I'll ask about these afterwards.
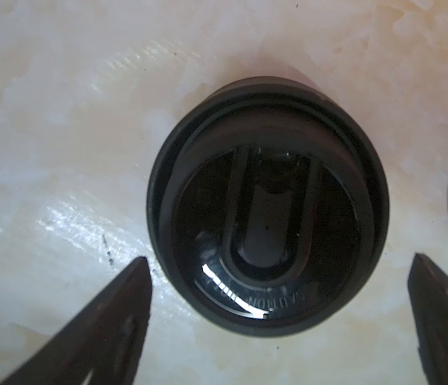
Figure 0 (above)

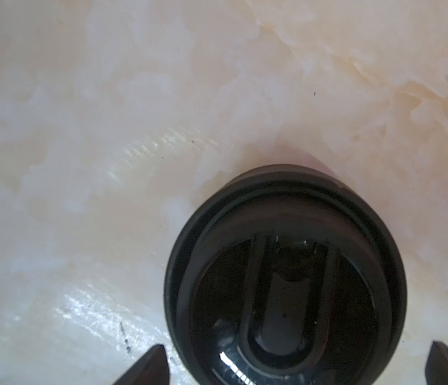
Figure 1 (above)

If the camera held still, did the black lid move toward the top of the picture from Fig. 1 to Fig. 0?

yes

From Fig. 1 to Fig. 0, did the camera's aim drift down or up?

down

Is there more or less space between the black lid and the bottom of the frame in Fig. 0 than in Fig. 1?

more

